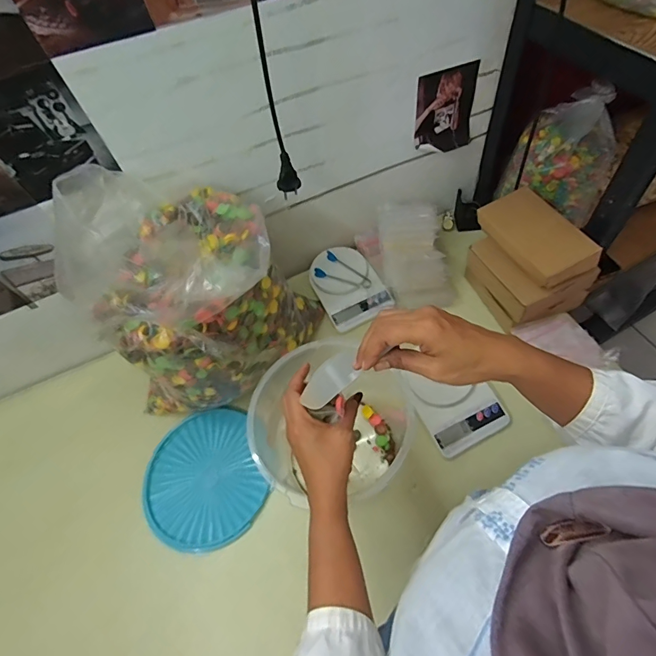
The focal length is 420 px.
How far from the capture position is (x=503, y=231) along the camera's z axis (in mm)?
688

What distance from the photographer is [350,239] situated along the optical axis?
899mm

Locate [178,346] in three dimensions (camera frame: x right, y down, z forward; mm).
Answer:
(-188, 21, 545)

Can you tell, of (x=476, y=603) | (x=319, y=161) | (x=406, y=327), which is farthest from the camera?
(x=319, y=161)

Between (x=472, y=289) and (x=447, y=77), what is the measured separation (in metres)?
0.389

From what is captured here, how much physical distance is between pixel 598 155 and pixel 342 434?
66.8 cm

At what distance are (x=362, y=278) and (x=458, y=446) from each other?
349 millimetres

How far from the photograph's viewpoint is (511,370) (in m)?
0.367

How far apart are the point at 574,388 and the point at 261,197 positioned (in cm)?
56.8

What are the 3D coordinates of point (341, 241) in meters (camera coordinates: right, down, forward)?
(0.031, -0.194, 0.905)

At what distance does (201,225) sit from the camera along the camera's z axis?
0.573 meters

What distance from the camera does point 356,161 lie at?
71.9 cm

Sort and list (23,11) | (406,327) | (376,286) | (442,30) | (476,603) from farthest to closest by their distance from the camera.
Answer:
(376,286) > (442,30) > (23,11) > (406,327) > (476,603)

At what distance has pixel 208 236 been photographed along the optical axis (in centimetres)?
57.5

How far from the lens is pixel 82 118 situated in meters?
0.508

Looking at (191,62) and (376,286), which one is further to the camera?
(376,286)

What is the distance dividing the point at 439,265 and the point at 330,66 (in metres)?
0.385

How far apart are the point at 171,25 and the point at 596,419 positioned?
61.5cm

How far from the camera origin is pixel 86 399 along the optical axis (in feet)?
2.731

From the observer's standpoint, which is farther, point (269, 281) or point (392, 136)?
point (392, 136)

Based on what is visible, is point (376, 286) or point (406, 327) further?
point (376, 286)

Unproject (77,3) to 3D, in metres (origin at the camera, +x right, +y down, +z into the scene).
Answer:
(-0.259, -0.336, 0.416)

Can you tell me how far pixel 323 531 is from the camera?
1.415 feet
